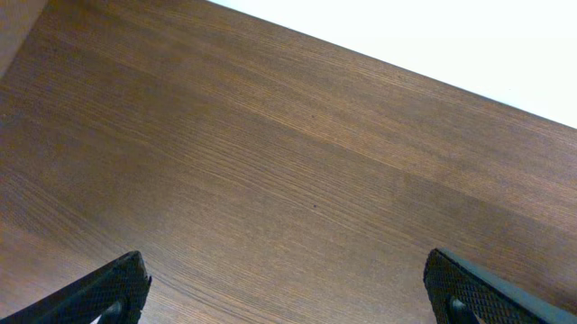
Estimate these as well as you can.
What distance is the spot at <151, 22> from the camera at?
Around 464 millimeters.
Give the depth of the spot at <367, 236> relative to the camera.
Around 396 millimeters.
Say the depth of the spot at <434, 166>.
Around 411 millimeters.
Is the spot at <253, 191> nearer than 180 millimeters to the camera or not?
No.
